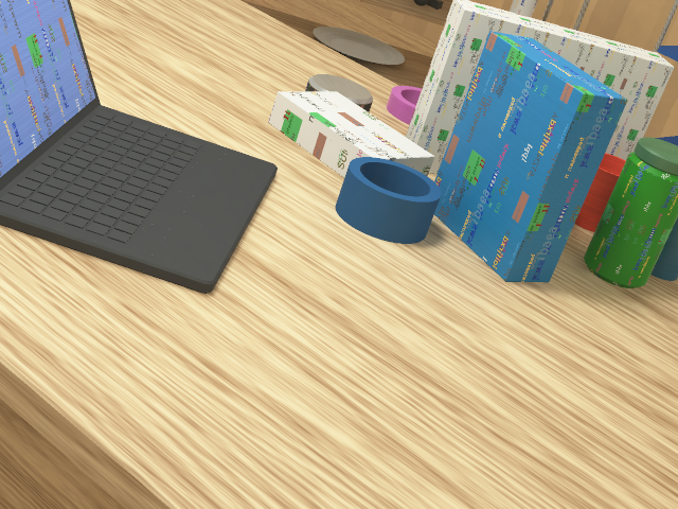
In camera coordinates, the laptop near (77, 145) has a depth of 110 cm.
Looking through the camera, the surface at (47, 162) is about 105 cm away.
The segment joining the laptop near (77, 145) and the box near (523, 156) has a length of 43 cm.
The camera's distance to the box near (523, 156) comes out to 114 cm.
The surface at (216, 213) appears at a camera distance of 107 cm.
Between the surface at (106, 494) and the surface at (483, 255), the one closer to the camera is the surface at (483, 255).
